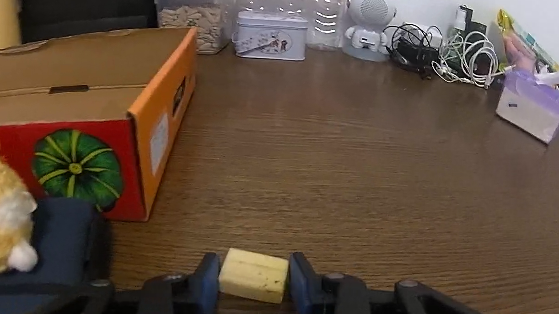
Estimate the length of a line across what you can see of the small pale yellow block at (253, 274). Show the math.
True size: about 2.1 cm
Edge pixels: (248, 298), (258, 253)
Size in the image = sqrt((258 - 248)^2 + (298 - 253)^2) = 46 px
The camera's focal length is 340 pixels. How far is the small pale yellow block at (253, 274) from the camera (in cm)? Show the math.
Depth = focal length * true size / size in the image = 340 * 2.1 / 46 = 15.5 cm
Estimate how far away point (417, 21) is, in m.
0.55
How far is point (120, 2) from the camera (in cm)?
45.4
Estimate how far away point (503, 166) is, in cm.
28.1
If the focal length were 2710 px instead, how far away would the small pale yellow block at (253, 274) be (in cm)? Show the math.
Depth = focal length * true size / size in the image = 2710 * 2.1 / 46 = 123.7 cm
